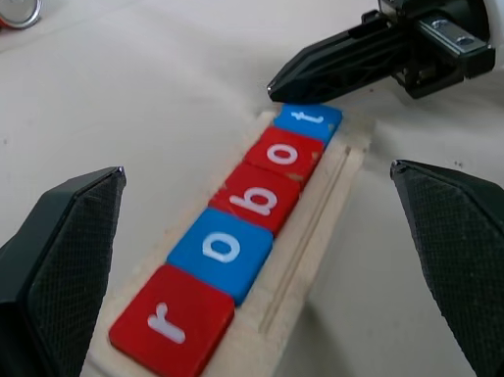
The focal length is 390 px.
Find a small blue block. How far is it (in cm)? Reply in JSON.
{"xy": [224, 251], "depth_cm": 14.0}
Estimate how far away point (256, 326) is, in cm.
12.7
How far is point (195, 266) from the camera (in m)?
0.135
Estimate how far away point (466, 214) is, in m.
0.072
